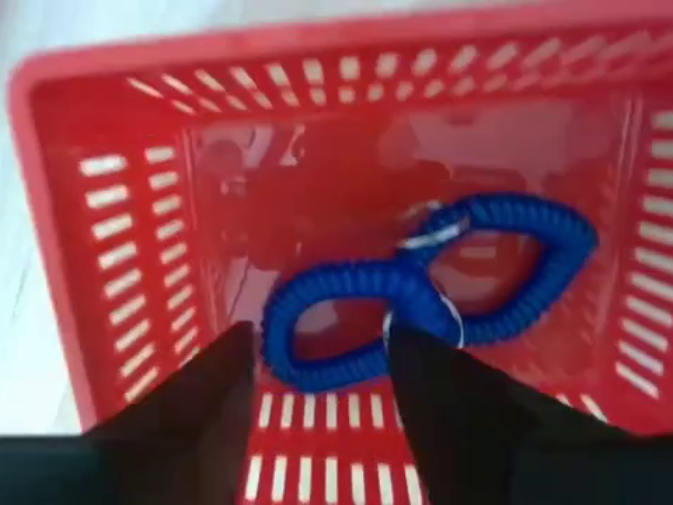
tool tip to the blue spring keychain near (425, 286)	1.5 inches
